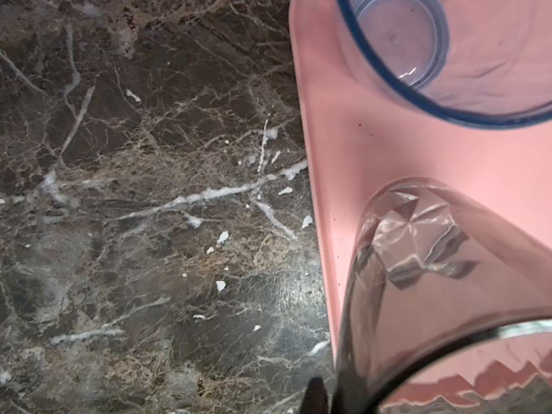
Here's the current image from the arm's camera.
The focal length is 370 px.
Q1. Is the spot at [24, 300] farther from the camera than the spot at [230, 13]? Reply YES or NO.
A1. YES

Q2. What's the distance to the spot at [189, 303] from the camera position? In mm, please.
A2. 265 millimeters

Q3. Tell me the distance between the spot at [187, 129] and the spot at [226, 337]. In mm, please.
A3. 131 millimeters

